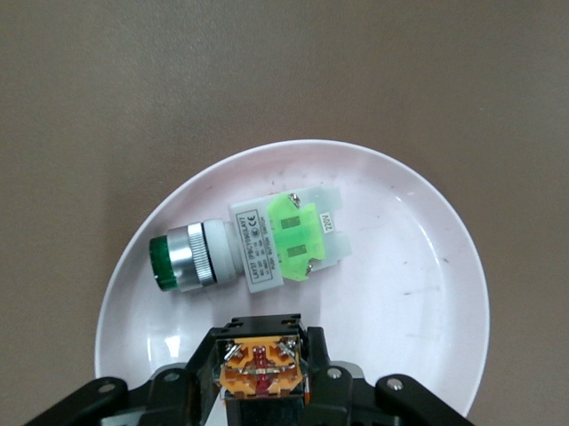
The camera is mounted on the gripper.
Operator: The pink plate @ column 428, row 294 is how far from the camera, in centimeters? Roughly is fine.
Robot: 19 cm.
Operator: Given 7 cm, is the green pushbutton @ column 244, row 251 nearer the camera than that? Answer yes or no.
Robot: No.
Operator: I'd like to know the distance between the point at column 167, row 285 and the green pushbutton @ column 244, row 251. Answer in centimeters. Roughly is fine.
Robot: 3 cm.
